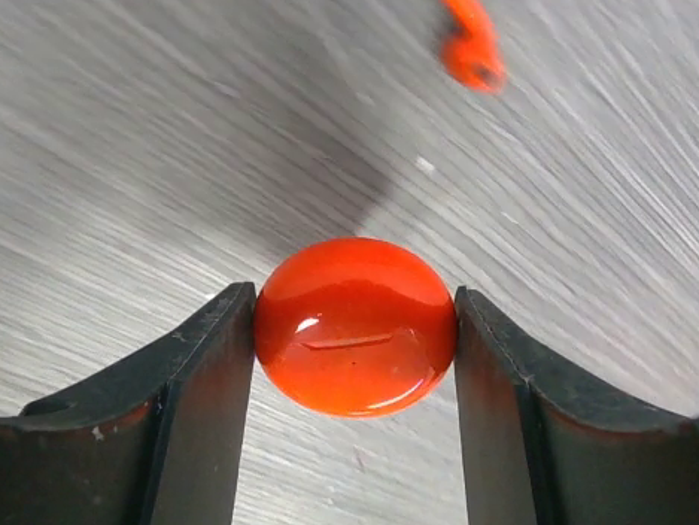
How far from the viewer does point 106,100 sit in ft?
0.449

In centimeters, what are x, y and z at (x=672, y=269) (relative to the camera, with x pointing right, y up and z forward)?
(12.2, -0.2, 21.8)

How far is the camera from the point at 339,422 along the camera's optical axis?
21.4 centimetres

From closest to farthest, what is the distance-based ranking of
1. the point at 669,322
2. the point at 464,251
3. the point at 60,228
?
the point at 60,228 → the point at 464,251 → the point at 669,322

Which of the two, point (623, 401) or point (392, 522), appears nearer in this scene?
point (623, 401)

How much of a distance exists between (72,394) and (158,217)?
83 mm

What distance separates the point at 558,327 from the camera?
0.218 m

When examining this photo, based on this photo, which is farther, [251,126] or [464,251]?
[464,251]

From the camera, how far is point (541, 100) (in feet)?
0.544

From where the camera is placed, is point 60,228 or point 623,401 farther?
point 60,228

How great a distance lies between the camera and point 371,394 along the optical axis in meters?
0.136

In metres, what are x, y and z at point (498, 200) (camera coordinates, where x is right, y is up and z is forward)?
(0.047, 0.019, 0.181)

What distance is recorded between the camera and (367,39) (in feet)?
0.474

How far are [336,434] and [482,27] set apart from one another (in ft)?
0.486

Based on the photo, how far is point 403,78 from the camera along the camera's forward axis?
0.152 meters

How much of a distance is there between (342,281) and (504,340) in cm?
3.8

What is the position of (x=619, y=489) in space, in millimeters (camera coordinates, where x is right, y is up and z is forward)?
(25, -21, 55)

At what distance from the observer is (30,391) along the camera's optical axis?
17.5cm

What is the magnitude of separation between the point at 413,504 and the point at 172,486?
0.632ft

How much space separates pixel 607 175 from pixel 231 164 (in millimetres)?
119

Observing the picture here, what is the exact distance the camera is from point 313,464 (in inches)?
8.79

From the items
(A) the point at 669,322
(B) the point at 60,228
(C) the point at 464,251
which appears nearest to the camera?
(B) the point at 60,228

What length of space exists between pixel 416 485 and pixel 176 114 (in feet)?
0.591
